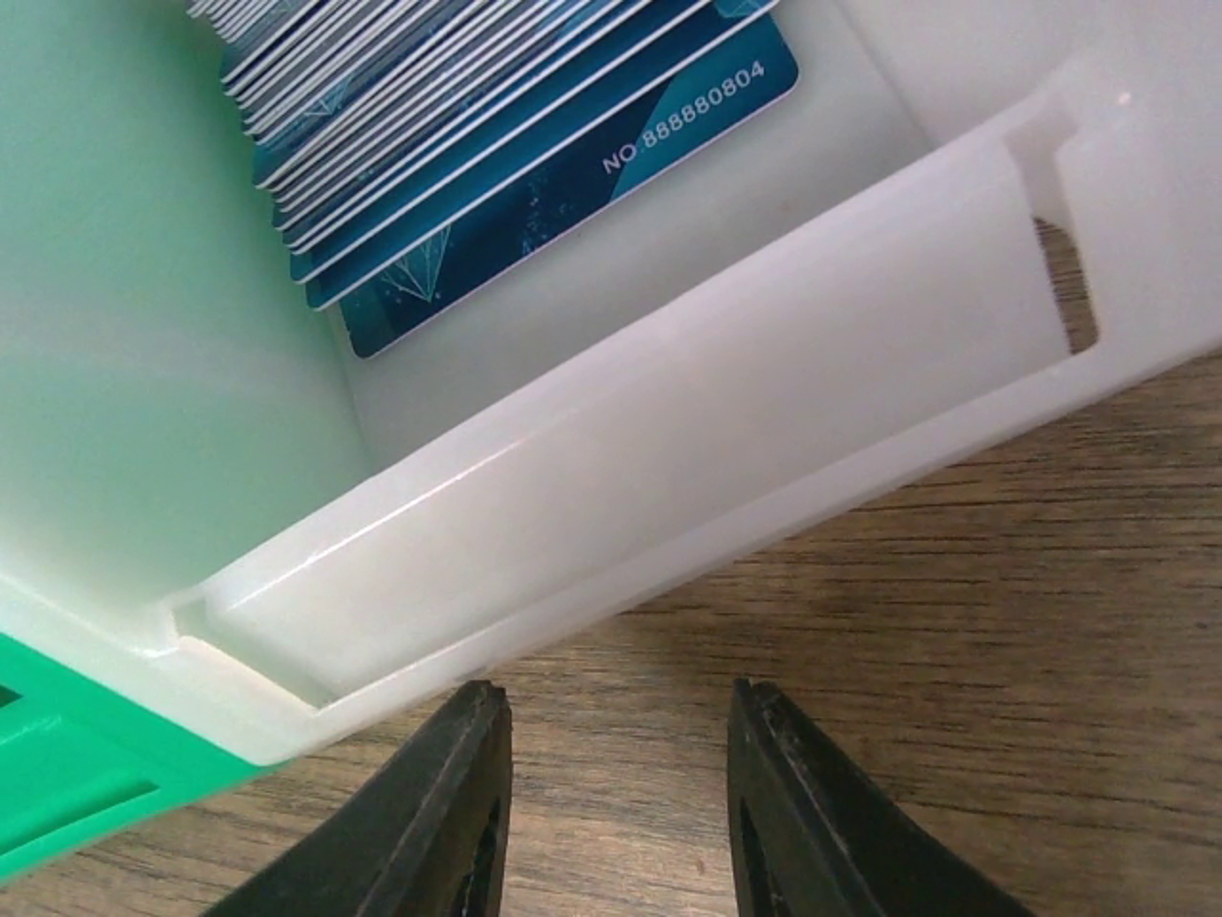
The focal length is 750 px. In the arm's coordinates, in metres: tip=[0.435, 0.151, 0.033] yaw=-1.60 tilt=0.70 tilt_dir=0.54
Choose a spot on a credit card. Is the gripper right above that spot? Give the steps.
Credit card: at (749, 71)
Spot straight below the gripper: (667, 704)
Error right in the image ≈ 0.017 m
Error up in the image ≈ 0.092 m
Image right, in the arm's axes = (cos(yaw), sin(yaw)) = (cos(-1.60), sin(-1.60)) = (-0.029, -1.000)
Image up, in the arm's axes = (-sin(yaw), cos(yaw)) = (1.000, -0.029)
Move = error right × image right + error up × image up = 0.017 × (-0.029, -1.000) + 0.092 × (1.000, -0.029) = (0.092, -0.020) m
New position = tip + move = (0.435, 0.151) + (0.092, -0.020) = (0.527, 0.131) m
Distance to move = √(0.092² + (-0.020)²) = 0.094 m
Lined up (within 0.02 m)? 0.094 ≥ 0.02, so no
